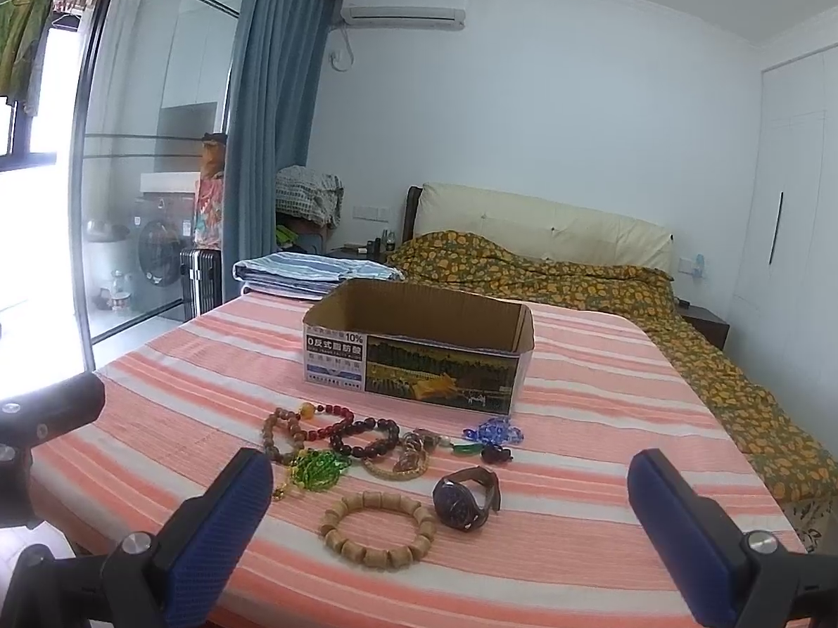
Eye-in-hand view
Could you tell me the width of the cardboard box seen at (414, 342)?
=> 281 mm
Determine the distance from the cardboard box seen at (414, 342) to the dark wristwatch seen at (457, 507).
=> 224 mm
